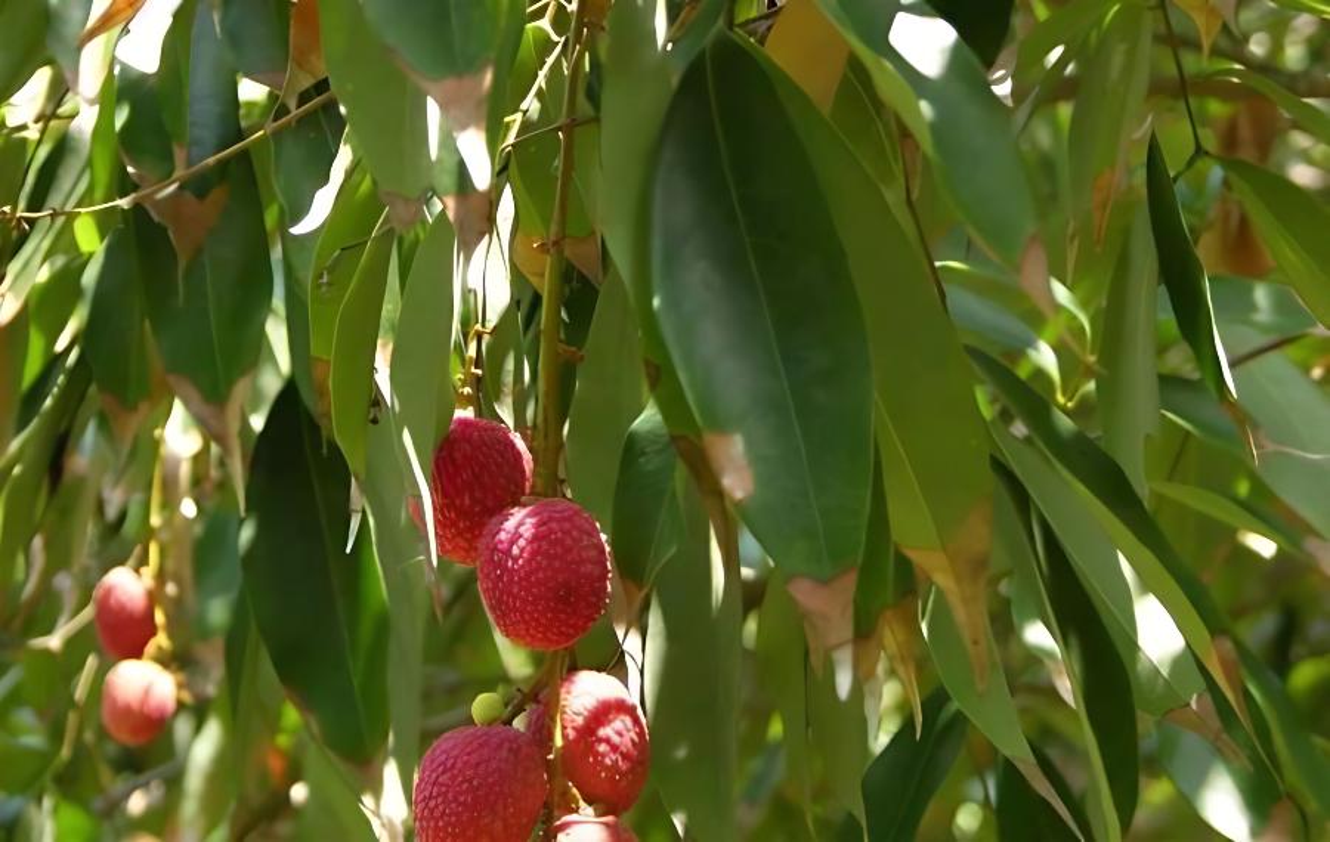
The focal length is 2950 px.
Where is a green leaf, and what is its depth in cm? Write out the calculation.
Pixel: (911, 384)
Edges: (769, 65), (981, 672)
Size in the image = √((981 - 769)² + (672 - 65)²) = 643 px
Actual size ≈ 13.0 cm
Distance from the camera = focal length × actual size / size in the image = 2950 × 13.0 / 643 = 59.6 cm
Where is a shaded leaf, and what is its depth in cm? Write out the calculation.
Pixel: (764, 318)
Edges: (707, 52), (822, 579)
Size in the image = √((822 - 707)² + (579 - 52)²) = 539 px
Actual size ≈ 10.4 cm
Distance from the camera = focal length × actual size / size in the image = 2950 × 10.4 / 539 = 56.9 cm
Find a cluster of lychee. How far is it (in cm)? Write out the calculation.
Pixel: (534, 615)
Edges: (501, 426), (554, 836)
Size in the image = √((554 - 501)² + (836 - 426)²) = 413 px
Actual size ≈ 8.9 cm
Distance from the camera = focal length × actual size / size in the image = 2950 × 8.9 / 413 = 63.6 cm
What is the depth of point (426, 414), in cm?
59.7
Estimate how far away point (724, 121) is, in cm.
59.4
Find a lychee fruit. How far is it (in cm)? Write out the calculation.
Pixel: (475, 482)
Edges: (448, 557), (495, 421)
Size in the image = √((495 - 448)² + (557 - 421)²) = 144 px
Actual size ≈ 3.2 cm
Distance from the camera = focal length × actual size / size in the image = 2950 × 3.2 / 144 = 65.6 cm
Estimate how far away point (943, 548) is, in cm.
58.6
